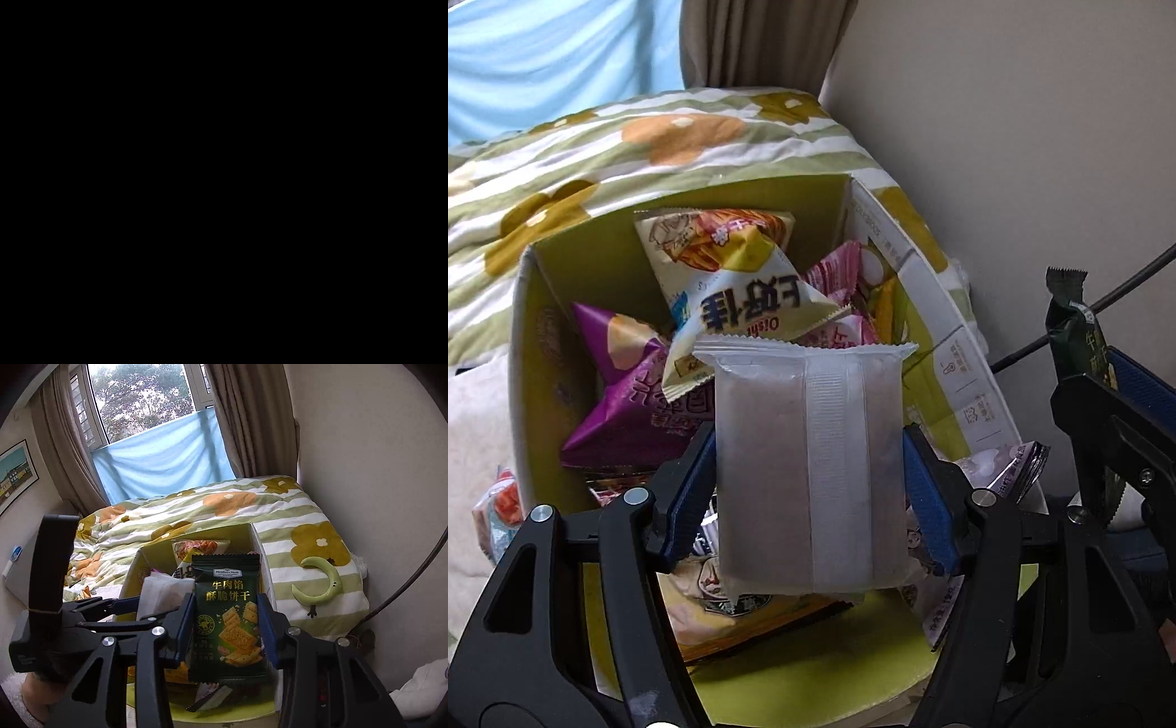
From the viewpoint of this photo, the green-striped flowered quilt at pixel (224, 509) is 91 centimeters away.
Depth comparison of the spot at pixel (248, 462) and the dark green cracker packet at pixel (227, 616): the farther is the spot at pixel (248, 462).
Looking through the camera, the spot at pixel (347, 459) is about 55 centimeters away.
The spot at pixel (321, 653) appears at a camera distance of 6 centimeters.
